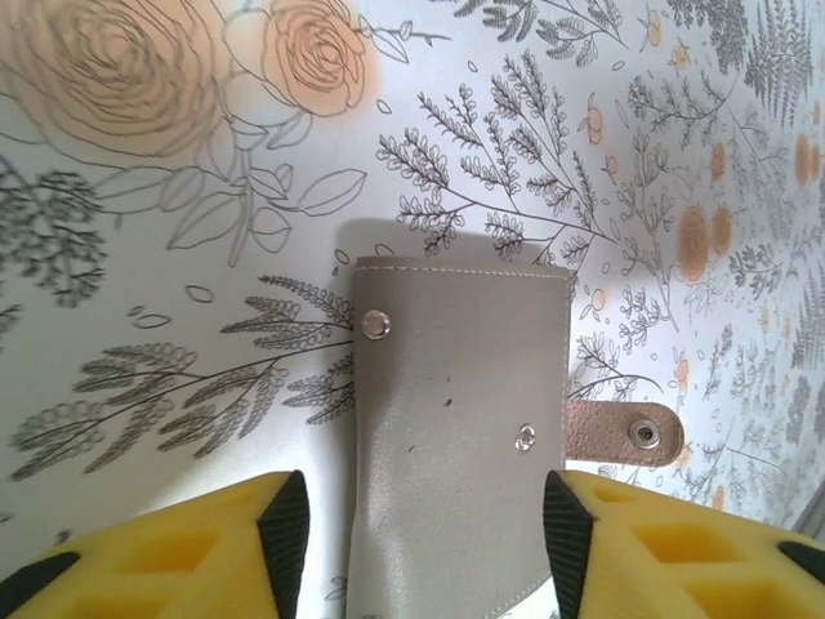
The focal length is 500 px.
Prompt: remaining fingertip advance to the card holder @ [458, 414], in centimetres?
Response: About 3.5 centimetres.

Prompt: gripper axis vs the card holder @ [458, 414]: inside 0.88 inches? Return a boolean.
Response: True

